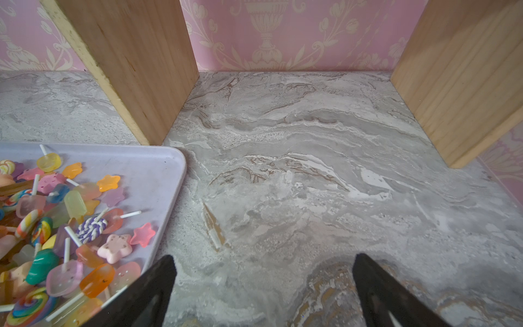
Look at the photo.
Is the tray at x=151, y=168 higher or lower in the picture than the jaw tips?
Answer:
higher
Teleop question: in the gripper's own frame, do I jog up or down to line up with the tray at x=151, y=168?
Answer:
down
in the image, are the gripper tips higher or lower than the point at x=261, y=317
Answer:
higher
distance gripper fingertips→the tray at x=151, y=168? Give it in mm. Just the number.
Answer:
196
